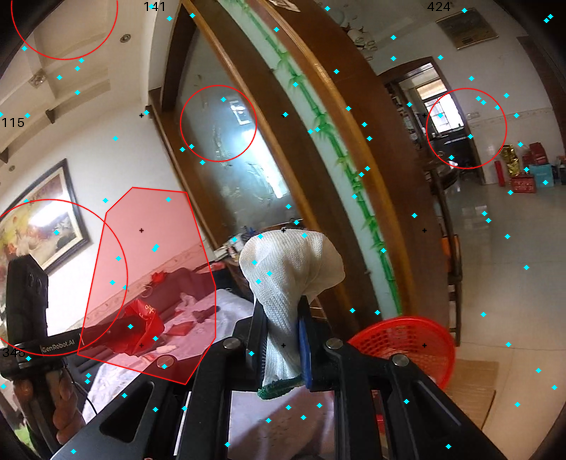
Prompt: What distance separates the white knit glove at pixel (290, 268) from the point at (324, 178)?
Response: 0.584 metres

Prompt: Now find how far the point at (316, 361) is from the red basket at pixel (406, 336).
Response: 0.374 metres

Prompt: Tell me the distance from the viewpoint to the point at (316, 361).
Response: 0.076 metres

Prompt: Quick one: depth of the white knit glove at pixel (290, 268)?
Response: 0.116 metres

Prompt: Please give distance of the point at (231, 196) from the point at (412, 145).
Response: 1.103 metres

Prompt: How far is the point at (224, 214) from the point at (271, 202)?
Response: 0.719 metres

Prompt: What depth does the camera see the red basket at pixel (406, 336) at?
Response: 0.338 metres

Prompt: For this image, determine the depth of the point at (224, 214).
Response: 1.612 metres

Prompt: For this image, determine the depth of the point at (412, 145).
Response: 0.490 metres

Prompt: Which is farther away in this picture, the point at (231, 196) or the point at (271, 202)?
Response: the point at (231, 196)

